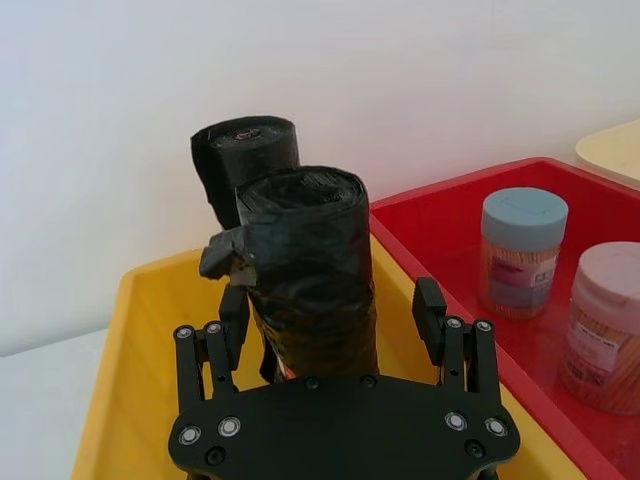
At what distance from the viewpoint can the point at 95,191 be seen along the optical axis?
0.277 m

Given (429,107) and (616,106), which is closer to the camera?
(429,107)

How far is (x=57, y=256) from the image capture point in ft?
0.963

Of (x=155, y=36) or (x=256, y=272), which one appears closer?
(x=256, y=272)

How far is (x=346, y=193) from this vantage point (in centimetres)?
12.3

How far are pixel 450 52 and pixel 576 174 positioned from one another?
0.139 m

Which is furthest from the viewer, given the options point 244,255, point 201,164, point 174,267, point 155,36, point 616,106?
point 616,106

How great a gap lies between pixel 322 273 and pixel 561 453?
0.098 metres

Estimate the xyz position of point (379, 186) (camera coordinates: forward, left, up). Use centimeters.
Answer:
(35.5, -5.4, 5.0)

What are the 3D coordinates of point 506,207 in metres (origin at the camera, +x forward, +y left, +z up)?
(0.244, -0.117, 0.021)

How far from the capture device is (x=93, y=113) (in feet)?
0.829

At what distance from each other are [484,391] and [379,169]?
0.244m

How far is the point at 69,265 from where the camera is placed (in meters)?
0.300

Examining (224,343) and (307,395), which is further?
(224,343)

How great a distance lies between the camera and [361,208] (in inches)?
4.59

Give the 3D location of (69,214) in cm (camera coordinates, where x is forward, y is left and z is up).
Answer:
(28.0, 17.9, 1.9)

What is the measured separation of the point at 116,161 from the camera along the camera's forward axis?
0.891ft

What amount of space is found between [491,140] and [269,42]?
0.227 meters

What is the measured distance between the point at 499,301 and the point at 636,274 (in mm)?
94

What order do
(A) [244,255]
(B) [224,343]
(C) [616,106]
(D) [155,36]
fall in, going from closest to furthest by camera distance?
(A) [244,255] → (B) [224,343] → (D) [155,36] → (C) [616,106]

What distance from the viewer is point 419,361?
0.221m

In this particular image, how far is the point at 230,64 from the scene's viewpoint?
0.880 feet

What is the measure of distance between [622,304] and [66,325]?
380 mm
